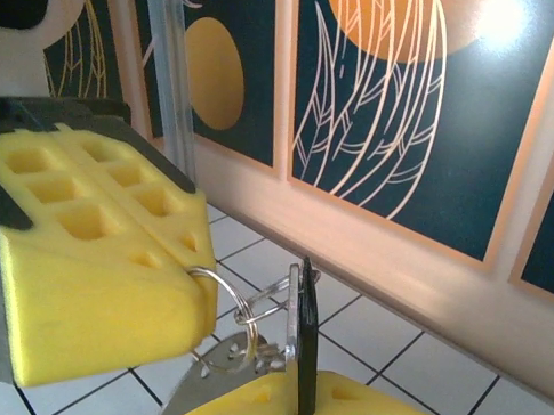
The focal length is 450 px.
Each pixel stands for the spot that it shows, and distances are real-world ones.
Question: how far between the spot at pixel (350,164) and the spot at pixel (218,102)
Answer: Approx. 28.3 cm.

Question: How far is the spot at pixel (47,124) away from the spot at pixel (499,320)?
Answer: Approx. 53.0 cm.

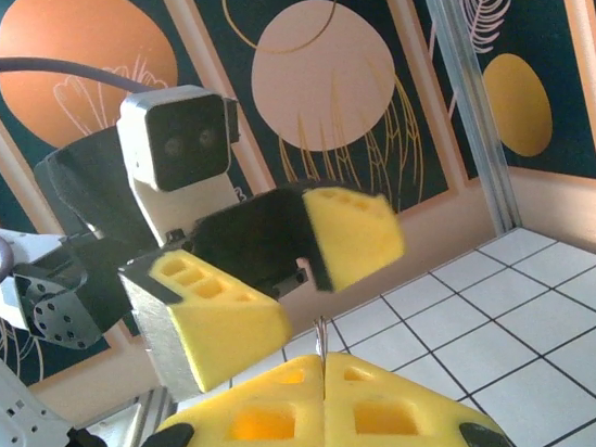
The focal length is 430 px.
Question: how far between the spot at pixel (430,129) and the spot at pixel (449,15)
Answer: Approx. 19.8 cm.

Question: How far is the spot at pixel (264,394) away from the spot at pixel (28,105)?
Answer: Approx. 76.9 cm.

